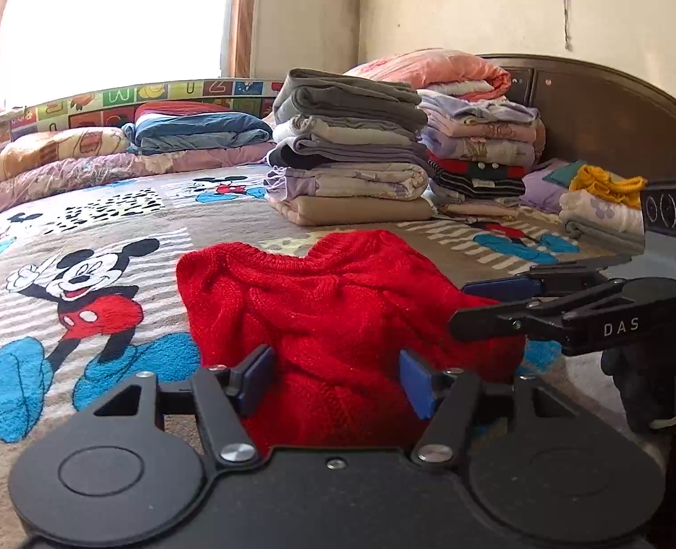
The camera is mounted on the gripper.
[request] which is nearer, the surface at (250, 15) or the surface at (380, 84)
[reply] the surface at (380, 84)
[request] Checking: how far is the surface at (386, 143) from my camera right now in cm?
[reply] 51.1 cm
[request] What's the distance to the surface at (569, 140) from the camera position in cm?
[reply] 90.8 cm
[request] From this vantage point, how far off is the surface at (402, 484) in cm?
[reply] 5.0 cm
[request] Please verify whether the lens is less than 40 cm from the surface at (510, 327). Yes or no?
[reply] yes
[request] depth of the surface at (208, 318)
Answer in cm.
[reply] 17.0 cm
